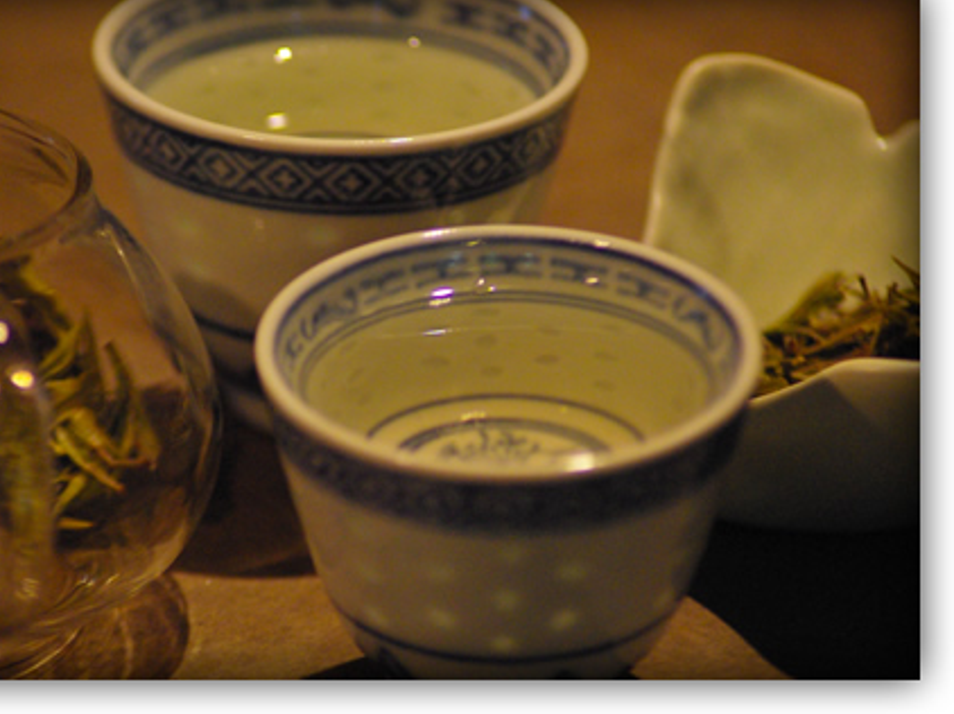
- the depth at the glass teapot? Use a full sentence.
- The distance from the camera to the glass teapot is 299mm.
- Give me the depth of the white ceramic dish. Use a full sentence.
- The range from the camera to the white ceramic dish is 393mm.
